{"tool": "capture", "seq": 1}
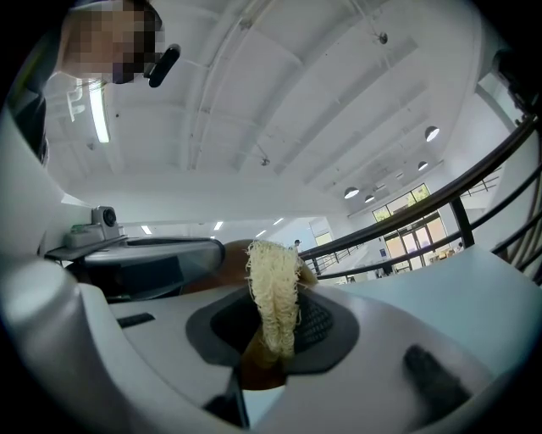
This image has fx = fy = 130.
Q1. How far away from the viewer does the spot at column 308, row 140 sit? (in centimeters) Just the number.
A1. 312

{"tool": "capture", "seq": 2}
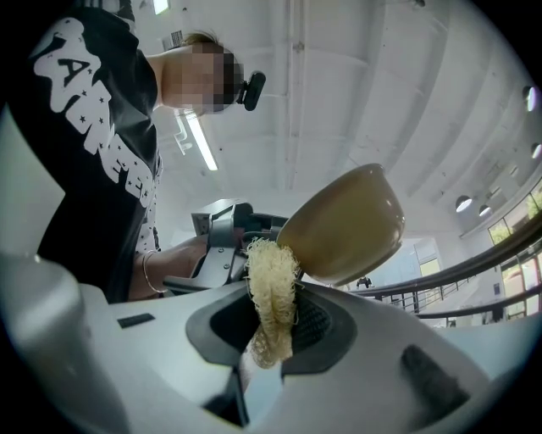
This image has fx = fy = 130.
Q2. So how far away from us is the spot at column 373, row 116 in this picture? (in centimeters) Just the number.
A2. 173

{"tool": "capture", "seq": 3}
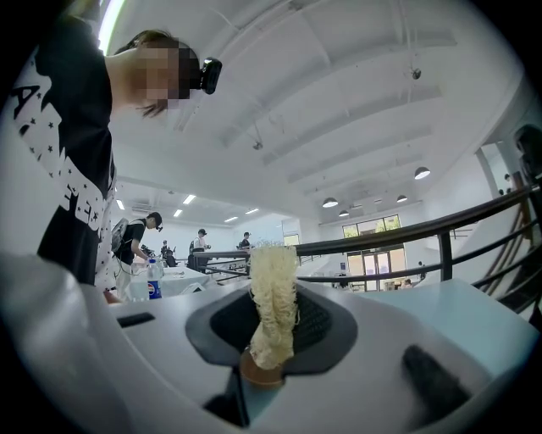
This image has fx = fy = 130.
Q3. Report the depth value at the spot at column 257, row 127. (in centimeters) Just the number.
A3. 265

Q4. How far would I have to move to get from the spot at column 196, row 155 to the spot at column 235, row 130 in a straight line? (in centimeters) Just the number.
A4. 105

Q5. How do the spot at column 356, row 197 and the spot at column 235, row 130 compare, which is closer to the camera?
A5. spot at column 235, row 130

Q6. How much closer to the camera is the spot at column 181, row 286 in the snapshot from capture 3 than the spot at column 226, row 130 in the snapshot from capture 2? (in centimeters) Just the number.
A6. 107

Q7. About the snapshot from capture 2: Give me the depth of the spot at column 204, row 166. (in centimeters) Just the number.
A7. 257

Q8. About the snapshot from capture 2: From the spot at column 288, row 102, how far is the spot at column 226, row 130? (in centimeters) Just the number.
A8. 121

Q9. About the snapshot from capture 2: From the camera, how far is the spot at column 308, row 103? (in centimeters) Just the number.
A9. 173

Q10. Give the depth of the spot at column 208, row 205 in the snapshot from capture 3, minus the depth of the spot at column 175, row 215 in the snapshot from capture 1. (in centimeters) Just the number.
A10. 291

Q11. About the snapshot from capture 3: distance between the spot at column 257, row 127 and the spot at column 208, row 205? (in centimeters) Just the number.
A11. 377

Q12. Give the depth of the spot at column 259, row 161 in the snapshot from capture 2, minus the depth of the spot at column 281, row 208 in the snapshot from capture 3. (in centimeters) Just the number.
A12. -195

